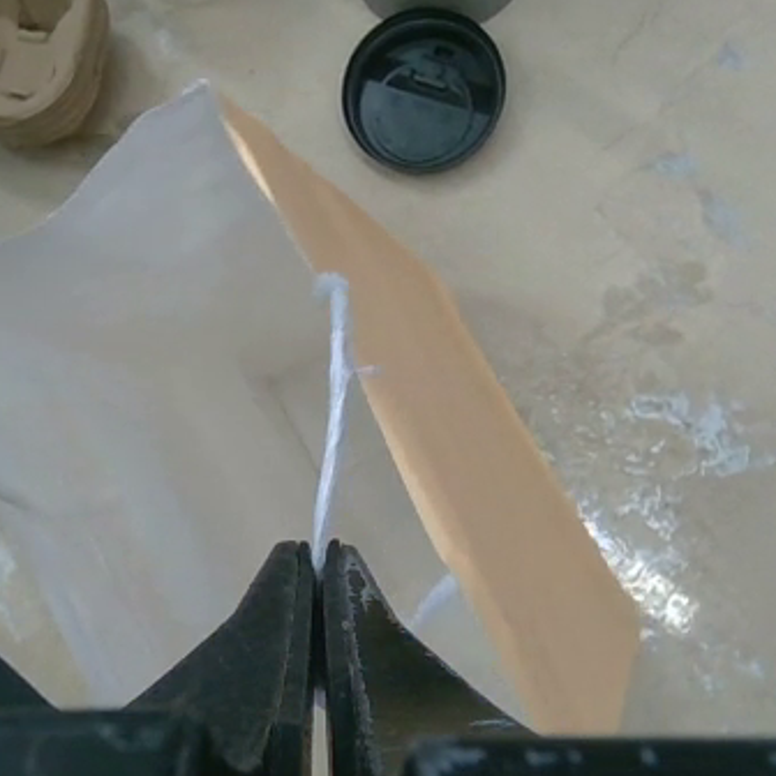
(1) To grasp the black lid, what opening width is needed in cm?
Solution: 9.1 centimetres
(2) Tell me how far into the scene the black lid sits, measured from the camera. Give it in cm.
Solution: 52.0 centimetres
